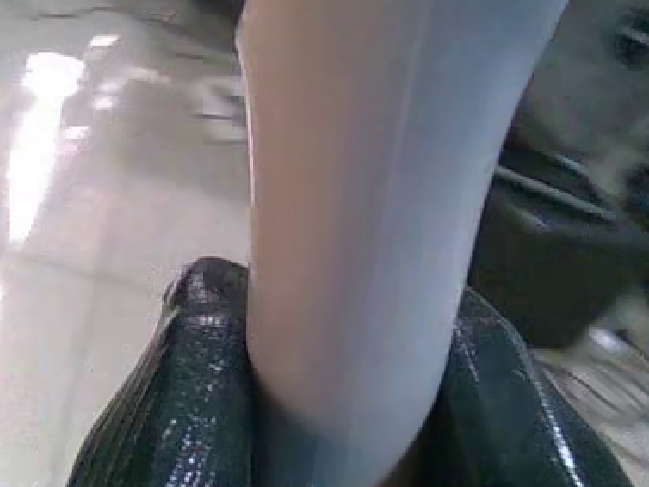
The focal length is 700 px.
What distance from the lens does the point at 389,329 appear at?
62mm

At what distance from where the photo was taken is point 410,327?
0.06 meters

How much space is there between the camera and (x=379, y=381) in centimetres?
6.4

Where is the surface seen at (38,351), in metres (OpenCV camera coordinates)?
(-0.359, 0.136, 0.854)

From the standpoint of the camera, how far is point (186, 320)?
0.231ft

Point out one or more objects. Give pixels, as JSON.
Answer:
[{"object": "broom handle", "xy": [398, 167]}]

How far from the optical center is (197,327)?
0.07m

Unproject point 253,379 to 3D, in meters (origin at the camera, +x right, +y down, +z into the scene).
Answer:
(-0.007, 0.013, 0.068)

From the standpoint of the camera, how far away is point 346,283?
5.9 cm

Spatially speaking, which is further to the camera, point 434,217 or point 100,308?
point 100,308

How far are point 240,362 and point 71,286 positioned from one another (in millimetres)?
949

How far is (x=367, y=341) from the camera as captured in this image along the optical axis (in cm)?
6.2

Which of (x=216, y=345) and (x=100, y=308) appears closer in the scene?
(x=216, y=345)

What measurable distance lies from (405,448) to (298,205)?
0.03m

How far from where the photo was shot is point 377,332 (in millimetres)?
62

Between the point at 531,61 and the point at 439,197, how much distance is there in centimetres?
1.5
